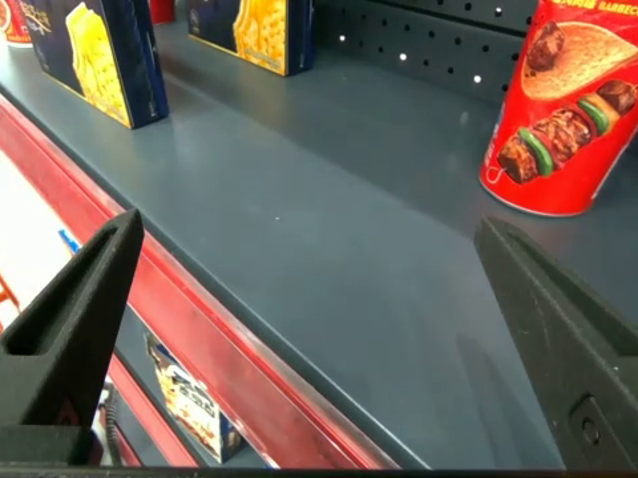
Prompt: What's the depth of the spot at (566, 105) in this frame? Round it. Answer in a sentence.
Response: I'd say 22 centimeters.

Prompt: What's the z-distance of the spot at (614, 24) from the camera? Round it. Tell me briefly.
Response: 19 centimeters or so.

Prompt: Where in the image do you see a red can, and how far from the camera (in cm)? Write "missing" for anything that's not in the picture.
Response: (577, 108), 22 centimeters

